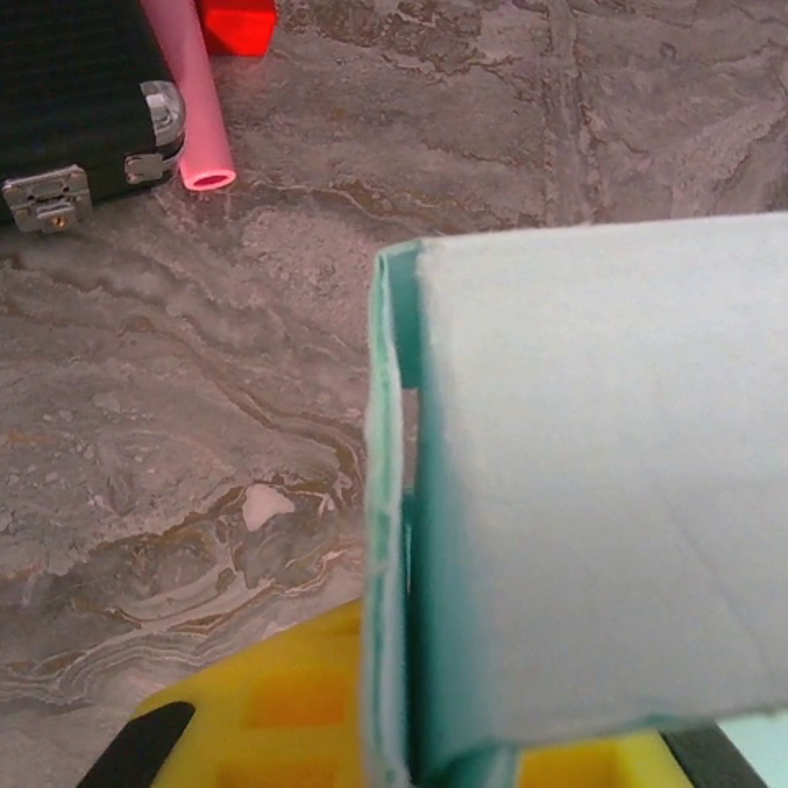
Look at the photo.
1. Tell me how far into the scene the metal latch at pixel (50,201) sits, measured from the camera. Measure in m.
0.225
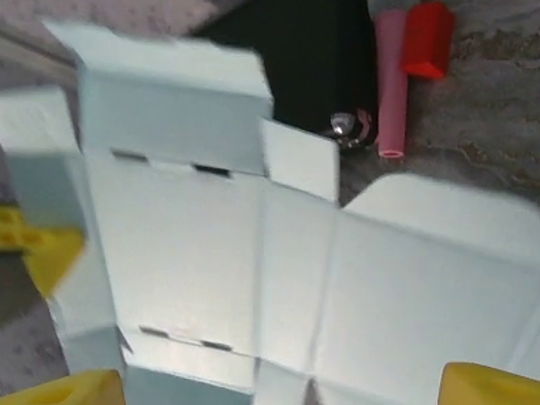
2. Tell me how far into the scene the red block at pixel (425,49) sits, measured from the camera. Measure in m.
0.459
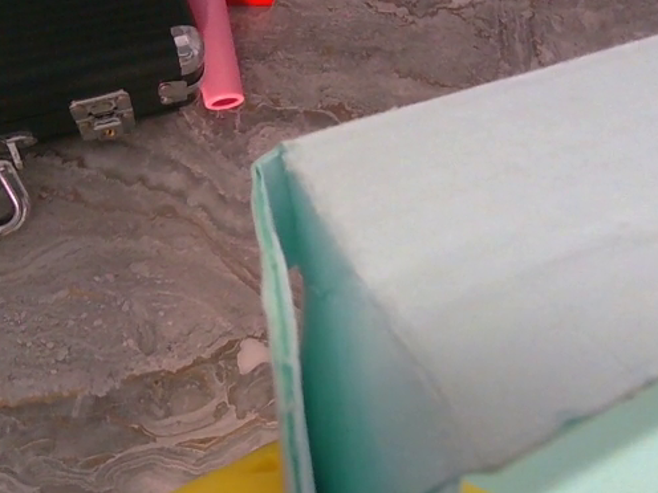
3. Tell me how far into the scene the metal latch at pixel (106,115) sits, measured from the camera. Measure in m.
0.244
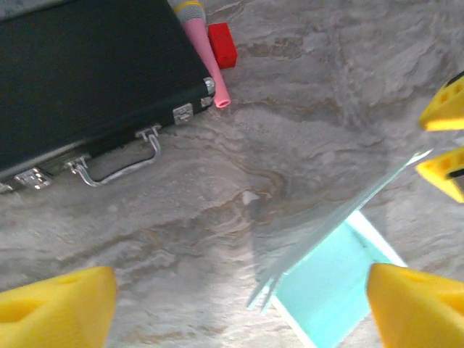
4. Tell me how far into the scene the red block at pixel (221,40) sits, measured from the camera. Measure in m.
0.421
